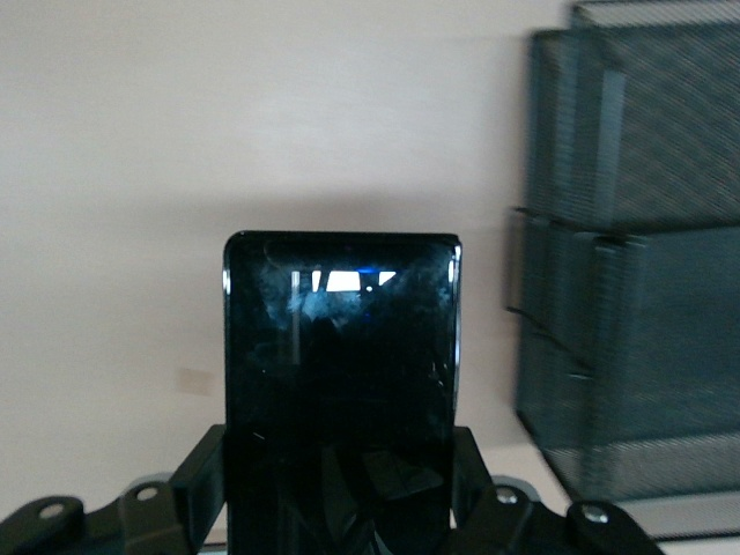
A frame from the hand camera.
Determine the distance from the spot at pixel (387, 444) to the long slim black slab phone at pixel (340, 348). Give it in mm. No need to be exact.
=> Roughly 33mm in a straight line.
